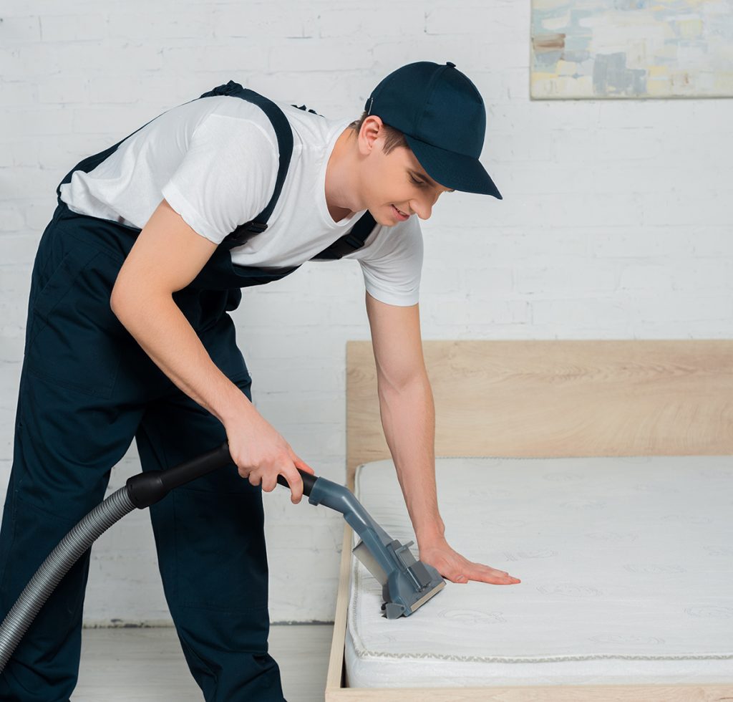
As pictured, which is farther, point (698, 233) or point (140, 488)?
point (698, 233)

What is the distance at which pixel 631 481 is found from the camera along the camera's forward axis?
2.10m

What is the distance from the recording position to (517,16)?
7.43ft

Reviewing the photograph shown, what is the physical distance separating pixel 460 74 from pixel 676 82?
1.26 metres

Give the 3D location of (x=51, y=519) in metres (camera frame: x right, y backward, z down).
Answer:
(-0.51, -1.41, 0.27)

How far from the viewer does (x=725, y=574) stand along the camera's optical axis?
1492mm

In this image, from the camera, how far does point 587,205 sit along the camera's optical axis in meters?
2.35

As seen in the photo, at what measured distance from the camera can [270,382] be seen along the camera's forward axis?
243cm

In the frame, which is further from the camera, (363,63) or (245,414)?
(363,63)

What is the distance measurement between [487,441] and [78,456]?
1245 mm

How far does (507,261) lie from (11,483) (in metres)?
1.41

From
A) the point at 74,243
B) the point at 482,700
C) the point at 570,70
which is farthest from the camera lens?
the point at 570,70

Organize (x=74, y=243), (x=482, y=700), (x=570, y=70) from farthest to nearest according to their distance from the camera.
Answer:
(x=570, y=70), (x=74, y=243), (x=482, y=700)

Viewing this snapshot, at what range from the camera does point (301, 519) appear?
2.51 m

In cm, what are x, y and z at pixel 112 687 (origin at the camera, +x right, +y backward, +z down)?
(-63, -214, 83)

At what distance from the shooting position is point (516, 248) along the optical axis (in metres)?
2.37

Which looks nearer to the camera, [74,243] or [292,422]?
[74,243]

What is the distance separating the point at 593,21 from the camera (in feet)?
7.38

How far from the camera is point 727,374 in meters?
2.37

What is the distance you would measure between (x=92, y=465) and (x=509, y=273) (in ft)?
4.32

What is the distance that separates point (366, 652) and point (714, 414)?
154cm

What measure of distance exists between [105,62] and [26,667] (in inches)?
61.1

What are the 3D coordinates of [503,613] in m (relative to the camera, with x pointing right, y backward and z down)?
(0.21, -1.31, 0.40)
